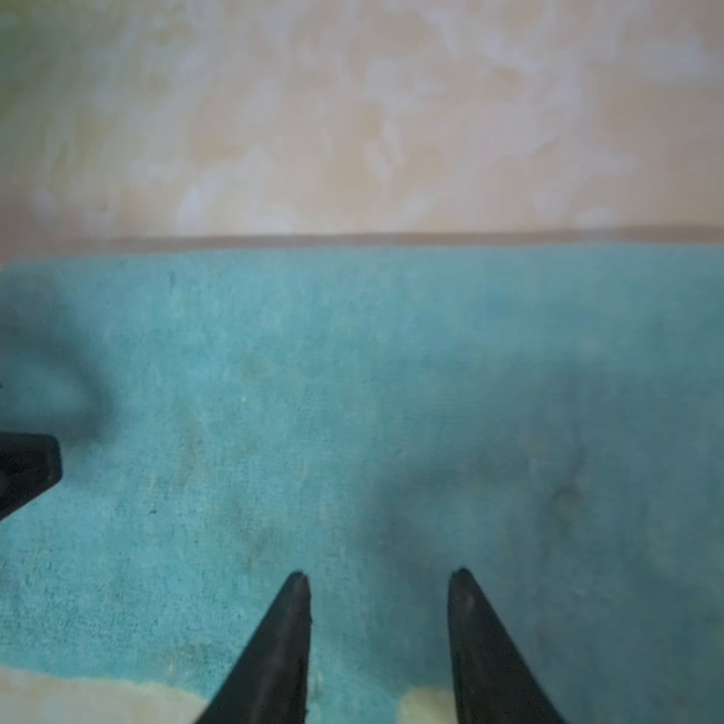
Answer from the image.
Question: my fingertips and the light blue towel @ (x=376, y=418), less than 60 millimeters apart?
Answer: Yes.

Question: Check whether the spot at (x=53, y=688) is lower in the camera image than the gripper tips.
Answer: Yes.

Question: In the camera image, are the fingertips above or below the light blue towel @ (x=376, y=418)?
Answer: Below.

